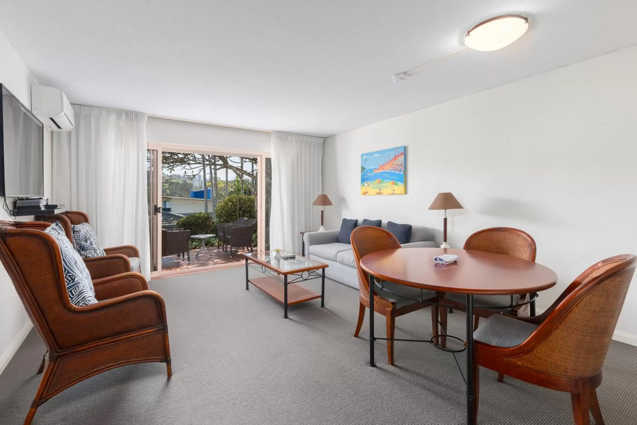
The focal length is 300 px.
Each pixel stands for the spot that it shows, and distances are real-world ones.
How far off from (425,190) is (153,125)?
13.3 feet

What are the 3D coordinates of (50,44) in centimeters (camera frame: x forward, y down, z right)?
(235, -132, -210)

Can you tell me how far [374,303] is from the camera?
224 cm

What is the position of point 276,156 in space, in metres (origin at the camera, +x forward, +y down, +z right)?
(5.46, -1.01, -0.76)

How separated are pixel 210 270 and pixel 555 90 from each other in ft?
16.3

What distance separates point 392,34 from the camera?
2.23 metres

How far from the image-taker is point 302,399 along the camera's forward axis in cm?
180

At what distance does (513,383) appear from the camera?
6.36 feet

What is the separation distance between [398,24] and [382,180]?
2757 millimetres

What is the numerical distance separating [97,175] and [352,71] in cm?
348

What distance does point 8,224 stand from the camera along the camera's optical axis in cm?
178

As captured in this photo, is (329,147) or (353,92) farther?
(329,147)

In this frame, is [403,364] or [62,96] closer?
[403,364]

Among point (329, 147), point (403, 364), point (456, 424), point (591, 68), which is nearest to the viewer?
point (456, 424)

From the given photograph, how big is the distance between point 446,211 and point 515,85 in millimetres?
1531

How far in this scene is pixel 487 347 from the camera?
57.6 inches

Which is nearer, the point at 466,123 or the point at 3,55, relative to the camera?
the point at 3,55

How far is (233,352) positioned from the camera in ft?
7.71

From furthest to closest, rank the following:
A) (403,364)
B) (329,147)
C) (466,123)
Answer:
(329,147), (466,123), (403,364)

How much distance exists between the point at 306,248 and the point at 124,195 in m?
2.72

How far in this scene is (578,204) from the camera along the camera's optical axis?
8.97ft

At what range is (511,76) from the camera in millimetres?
3021

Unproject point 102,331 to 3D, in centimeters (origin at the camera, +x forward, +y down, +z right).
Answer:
(171, 68, -123)
